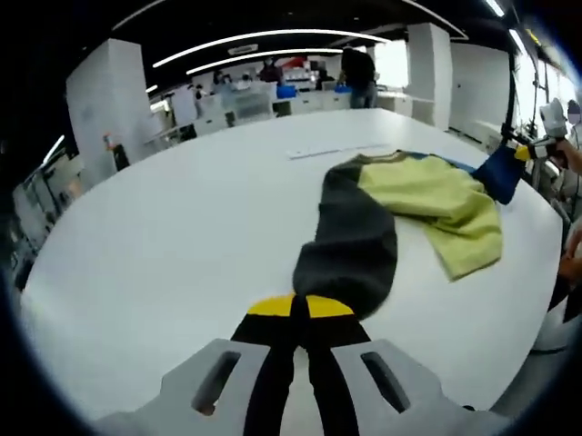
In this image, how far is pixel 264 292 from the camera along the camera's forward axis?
0.19 meters

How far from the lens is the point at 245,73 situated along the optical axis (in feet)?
15.30

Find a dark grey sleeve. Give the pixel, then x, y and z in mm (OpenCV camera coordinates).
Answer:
[350, 246], at (49, 31, 178)

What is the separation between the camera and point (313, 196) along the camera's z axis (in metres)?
0.32

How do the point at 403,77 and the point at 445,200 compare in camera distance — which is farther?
the point at 403,77

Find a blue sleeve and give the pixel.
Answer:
(500, 173)

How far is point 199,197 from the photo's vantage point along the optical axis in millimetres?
361

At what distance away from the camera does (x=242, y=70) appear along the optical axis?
4.60 m

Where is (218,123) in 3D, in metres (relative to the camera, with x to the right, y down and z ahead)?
(-0.924, -1.031, 1.907)

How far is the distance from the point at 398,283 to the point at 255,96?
2254 millimetres

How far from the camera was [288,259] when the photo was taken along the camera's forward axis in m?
0.23

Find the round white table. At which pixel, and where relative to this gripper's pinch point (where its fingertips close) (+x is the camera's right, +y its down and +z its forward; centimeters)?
(164,235), offset (-23.6, -1.2, 15.5)

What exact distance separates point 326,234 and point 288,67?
622.8 centimetres

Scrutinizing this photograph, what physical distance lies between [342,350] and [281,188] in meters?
0.32

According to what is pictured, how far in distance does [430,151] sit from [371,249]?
48.1cm

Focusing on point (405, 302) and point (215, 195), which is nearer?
point (405, 302)

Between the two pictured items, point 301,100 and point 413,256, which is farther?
point 301,100

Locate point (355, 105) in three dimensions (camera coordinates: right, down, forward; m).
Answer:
(0.717, -1.391, 2.136)

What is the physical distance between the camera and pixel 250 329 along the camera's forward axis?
7.2 cm

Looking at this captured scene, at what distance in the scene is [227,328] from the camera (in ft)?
0.52
